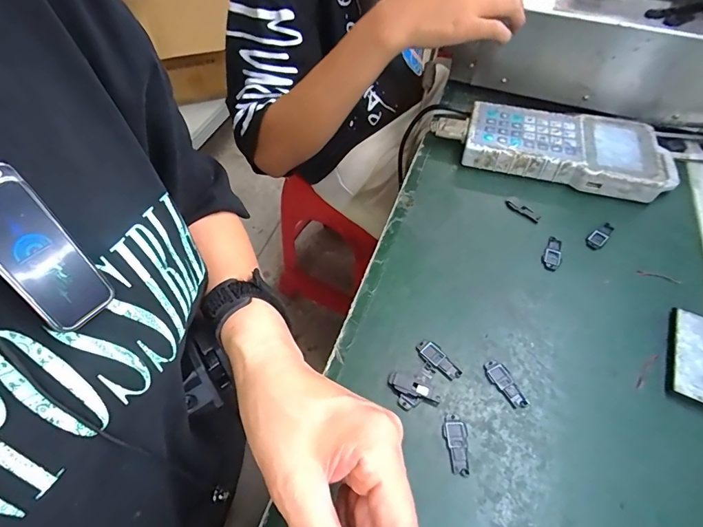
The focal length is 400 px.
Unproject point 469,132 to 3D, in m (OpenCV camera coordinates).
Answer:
(0.133, -0.148, 0.456)

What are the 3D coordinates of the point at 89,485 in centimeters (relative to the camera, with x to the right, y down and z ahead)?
(-11.6, 9.9, 17.9)

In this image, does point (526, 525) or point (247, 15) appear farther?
point (247, 15)

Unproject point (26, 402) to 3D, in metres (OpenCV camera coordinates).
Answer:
(-0.128, 0.055, 0.159)

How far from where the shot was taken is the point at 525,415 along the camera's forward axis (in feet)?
0.990

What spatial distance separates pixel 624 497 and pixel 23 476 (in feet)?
1.117

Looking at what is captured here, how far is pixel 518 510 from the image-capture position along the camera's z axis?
26.5 centimetres

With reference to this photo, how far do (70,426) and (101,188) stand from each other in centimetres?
10.7

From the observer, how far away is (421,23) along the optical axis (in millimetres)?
388

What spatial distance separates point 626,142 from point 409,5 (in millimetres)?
279

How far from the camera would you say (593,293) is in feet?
1.207

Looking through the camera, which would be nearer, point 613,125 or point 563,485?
point 563,485

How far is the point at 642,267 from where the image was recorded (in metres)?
0.380

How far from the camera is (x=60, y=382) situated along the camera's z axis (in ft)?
0.550

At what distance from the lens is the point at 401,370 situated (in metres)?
0.318

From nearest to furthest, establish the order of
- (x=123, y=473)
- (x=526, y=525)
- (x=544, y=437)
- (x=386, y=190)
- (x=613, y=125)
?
1. (x=123, y=473)
2. (x=526, y=525)
3. (x=544, y=437)
4. (x=613, y=125)
5. (x=386, y=190)

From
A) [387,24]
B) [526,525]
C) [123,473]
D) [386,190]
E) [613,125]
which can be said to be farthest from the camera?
[386,190]

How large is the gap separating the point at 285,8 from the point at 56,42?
1.172 feet

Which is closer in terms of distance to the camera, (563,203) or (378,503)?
(378,503)

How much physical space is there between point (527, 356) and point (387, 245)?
0.159 metres

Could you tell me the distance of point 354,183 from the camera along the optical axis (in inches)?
29.63

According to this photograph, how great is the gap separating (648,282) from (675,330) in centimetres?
5.5

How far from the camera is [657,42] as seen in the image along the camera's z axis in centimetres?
43.0
